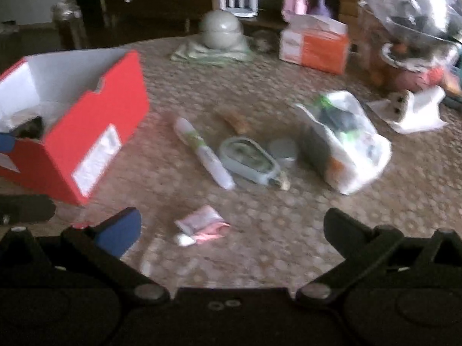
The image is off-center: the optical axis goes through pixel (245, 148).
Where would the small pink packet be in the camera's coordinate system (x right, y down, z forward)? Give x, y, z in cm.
-3.0, 7.7, 26.1
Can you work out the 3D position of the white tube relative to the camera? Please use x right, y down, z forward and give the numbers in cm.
-3.6, 1.1, 34.5
